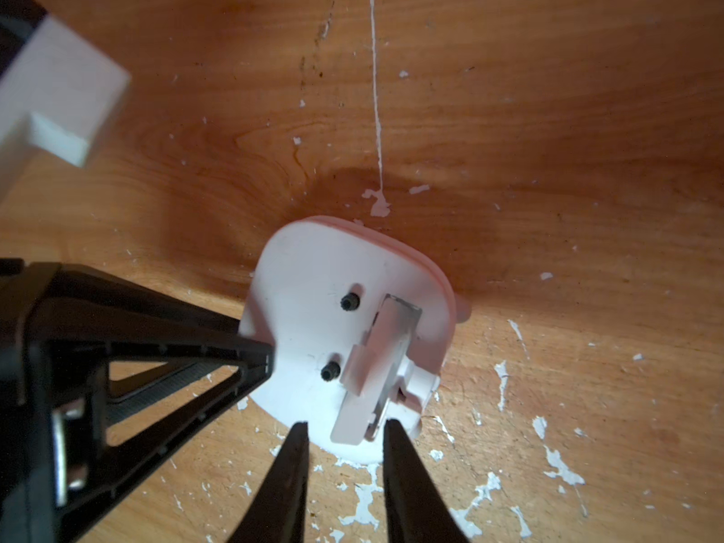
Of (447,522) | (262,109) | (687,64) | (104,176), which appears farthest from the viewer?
(104,176)

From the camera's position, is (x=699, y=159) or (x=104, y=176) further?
(x=104, y=176)

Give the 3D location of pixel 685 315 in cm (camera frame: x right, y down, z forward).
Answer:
(13.4, 1.7, 13.3)

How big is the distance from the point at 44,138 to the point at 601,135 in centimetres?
20.1

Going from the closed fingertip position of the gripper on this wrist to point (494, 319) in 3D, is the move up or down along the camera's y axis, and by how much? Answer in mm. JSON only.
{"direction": "up", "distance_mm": 27}

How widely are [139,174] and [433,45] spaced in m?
0.198

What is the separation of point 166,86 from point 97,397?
0.182m

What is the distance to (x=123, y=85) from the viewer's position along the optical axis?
0.290 feet

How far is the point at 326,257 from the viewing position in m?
0.128

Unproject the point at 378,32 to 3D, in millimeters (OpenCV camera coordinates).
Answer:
(8, -113, 153)

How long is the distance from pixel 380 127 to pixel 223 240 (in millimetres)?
113

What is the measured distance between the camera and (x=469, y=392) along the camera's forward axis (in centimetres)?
15.8

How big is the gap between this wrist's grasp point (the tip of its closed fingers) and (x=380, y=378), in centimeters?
3.2

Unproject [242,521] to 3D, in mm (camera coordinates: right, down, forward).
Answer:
(-24, 47, 61)

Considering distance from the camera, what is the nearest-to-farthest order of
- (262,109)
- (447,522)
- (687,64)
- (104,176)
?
(447,522)
(687,64)
(262,109)
(104,176)

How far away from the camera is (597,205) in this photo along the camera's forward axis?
5.40 inches

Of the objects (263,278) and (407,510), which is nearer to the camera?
(407,510)

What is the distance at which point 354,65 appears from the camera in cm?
15.8

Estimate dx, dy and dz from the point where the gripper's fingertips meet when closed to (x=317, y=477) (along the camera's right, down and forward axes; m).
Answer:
(-0.023, 0.066, 0.088)

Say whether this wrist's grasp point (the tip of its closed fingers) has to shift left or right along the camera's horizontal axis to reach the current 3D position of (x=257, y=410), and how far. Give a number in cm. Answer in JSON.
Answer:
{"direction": "left", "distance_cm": 6.2}

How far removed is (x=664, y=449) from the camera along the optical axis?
0.457 feet

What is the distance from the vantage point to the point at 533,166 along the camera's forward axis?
14.2 cm

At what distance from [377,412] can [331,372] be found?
24mm

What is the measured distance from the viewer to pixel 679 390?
13.6 cm

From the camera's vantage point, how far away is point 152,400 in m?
0.139

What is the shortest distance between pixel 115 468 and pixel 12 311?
5.5 cm

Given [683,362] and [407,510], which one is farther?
[683,362]
